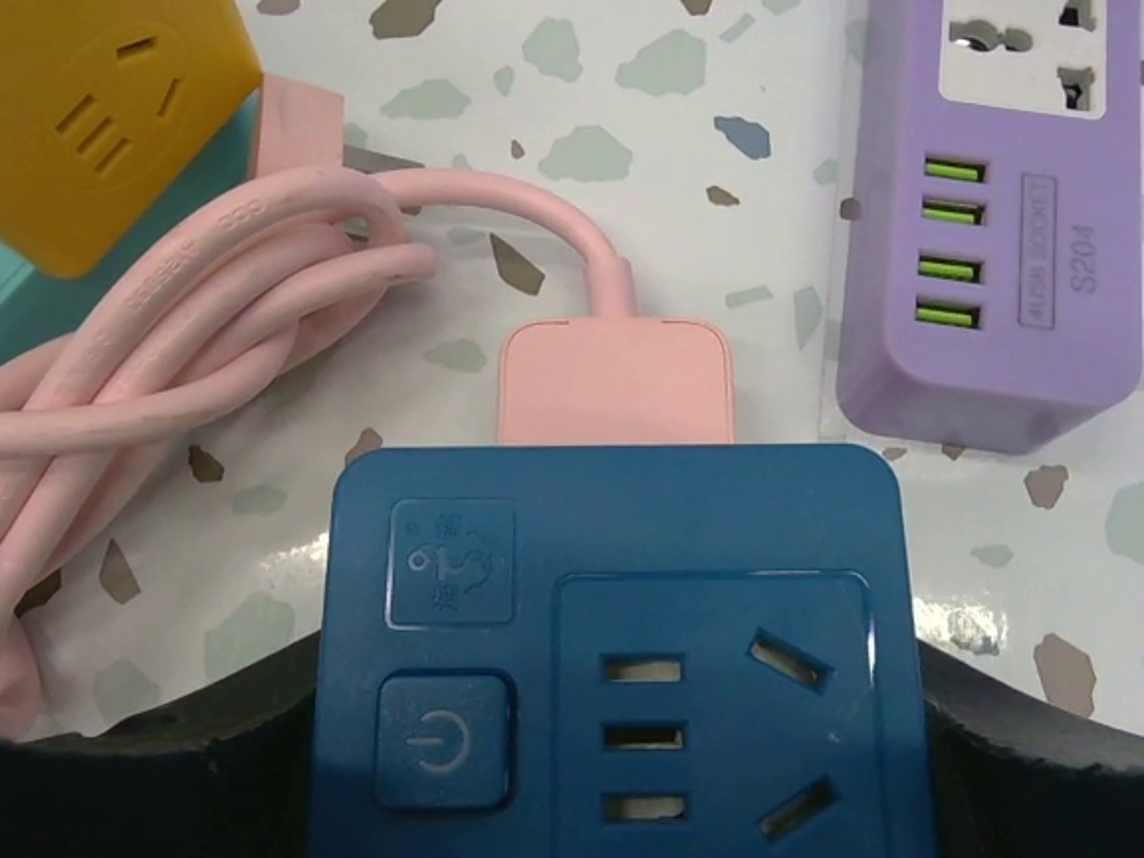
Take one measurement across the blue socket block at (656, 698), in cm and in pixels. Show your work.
Actual span ~ 6.3 cm
Endpoints: (320, 698), (920, 698)
Apparent span = 920 - 320 = 600 px
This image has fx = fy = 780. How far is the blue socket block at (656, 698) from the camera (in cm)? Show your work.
Distance from the camera = focal length * actual span / apparent span = 780 * 6.3 / 600 = 8.2 cm
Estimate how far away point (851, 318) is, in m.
0.169
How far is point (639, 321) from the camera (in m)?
0.152
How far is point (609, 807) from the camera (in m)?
0.079
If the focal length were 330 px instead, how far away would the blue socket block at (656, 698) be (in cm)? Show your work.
Distance from the camera = focal length * actual span / apparent span = 330 * 6.3 / 600 = 3.5 cm
